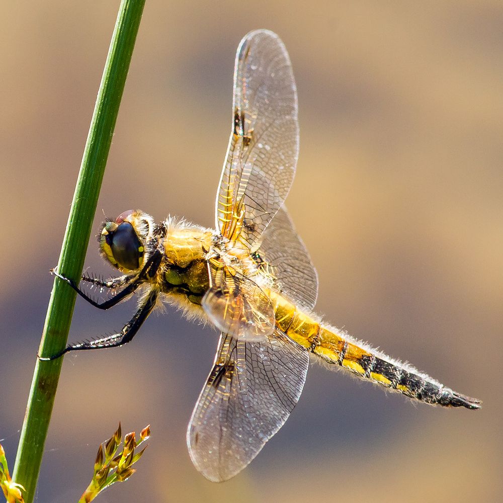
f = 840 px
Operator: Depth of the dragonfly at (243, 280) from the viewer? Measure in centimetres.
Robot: 8.9
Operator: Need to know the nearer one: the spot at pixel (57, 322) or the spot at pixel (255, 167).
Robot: spot at pixel (57, 322)
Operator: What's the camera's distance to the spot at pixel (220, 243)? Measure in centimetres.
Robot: 9.1
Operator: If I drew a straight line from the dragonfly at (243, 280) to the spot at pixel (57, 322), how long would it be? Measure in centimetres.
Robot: 2.7
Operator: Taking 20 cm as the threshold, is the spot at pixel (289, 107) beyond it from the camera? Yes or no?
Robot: no
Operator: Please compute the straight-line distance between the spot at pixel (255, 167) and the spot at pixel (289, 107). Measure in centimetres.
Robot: 0.7
